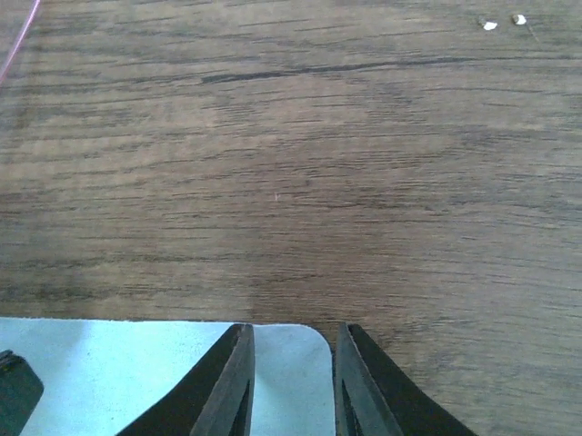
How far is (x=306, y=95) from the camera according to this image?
4.03 inches

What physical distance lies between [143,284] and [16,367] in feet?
0.113

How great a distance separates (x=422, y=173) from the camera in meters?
0.098

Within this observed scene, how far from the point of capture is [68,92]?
11.0 centimetres

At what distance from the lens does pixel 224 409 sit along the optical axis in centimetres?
5.8

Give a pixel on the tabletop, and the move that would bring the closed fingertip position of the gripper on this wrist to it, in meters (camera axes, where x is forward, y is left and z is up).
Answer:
(364, 182), offset (0.004, -0.019, 0.044)

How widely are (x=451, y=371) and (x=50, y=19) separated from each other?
16.0 cm

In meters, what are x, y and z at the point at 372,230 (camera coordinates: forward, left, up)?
(0.099, -0.023, -0.003)

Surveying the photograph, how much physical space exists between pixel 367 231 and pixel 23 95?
0.116 metres

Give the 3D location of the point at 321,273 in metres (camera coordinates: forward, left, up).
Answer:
(0.100, -0.009, -0.016)

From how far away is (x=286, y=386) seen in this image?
10.0 centimetres

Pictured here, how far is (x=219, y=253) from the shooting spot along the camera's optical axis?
10.3cm

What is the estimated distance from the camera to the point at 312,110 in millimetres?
102

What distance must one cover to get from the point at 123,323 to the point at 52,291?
1.00 inches

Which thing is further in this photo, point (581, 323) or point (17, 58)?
point (17, 58)

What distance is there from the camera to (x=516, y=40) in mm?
97
